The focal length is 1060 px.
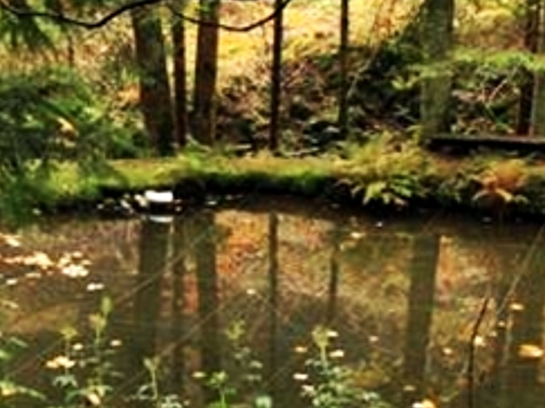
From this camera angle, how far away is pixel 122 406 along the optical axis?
244 inches

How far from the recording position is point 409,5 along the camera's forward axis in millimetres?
14981

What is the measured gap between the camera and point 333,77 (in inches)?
631

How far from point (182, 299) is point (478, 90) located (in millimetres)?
7550

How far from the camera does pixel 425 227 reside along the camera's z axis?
37.0 feet

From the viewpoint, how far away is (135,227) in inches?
434

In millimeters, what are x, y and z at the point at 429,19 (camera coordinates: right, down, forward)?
(1773, -2106, 12477)

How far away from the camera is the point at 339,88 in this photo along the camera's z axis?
1571cm

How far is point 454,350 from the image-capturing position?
7.33 m

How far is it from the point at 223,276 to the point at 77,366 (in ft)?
8.63

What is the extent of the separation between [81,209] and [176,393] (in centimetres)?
552

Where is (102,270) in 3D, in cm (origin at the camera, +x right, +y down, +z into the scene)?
(-153, 59, 928)

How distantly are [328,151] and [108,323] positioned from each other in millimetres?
6845

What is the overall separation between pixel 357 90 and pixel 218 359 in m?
9.18

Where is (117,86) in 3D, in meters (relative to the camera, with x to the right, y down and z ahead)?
(-2.06, -1.53, 13.89)

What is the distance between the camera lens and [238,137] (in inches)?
607

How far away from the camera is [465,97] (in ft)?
50.7

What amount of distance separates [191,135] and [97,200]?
9.25 feet
